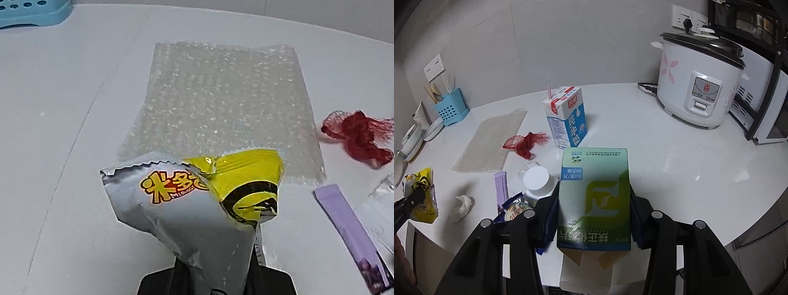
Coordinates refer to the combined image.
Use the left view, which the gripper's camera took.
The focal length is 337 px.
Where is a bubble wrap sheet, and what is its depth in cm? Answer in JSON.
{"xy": [223, 104], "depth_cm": 34.3}
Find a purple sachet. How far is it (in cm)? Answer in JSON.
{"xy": [354, 241], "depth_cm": 24.5}
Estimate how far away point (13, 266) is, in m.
0.204
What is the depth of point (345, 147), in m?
0.320
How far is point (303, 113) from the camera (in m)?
0.348
